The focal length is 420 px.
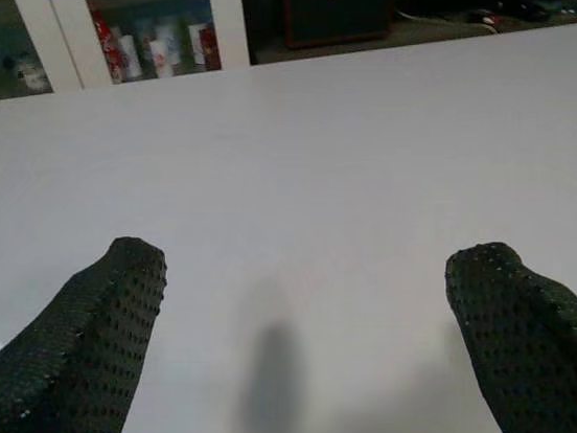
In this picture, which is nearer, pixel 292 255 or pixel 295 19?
pixel 292 255

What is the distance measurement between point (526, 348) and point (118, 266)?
0.076m

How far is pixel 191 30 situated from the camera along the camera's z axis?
2.961 ft

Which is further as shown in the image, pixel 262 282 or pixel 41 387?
pixel 262 282

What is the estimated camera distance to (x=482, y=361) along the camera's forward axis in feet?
0.285

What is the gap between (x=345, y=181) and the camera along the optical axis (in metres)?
0.264

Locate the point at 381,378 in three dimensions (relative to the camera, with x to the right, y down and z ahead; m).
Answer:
(0.033, 0.058, 0.152)

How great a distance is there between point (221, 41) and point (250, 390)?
0.822 metres

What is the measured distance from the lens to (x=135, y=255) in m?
0.086

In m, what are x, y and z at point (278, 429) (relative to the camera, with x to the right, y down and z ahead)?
(-0.003, 0.072, 0.141)

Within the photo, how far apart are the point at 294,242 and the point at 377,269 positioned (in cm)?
4.6

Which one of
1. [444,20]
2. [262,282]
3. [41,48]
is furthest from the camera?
[444,20]

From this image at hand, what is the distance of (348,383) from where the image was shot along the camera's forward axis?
0.152 metres

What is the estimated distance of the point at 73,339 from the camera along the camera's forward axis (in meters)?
0.061

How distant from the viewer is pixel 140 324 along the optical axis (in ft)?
0.272

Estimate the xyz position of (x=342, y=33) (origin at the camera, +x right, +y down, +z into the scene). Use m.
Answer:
(0.114, -0.388, 0.904)

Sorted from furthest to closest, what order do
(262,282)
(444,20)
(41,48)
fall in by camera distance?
(444,20) → (41,48) → (262,282)

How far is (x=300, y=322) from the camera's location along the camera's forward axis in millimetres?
177

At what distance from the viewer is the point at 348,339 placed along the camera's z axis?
0.168m

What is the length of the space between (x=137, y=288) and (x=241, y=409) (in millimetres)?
85

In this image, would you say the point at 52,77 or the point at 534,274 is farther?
the point at 52,77

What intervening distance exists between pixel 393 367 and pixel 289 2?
856 mm

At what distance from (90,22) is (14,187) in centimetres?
63.4
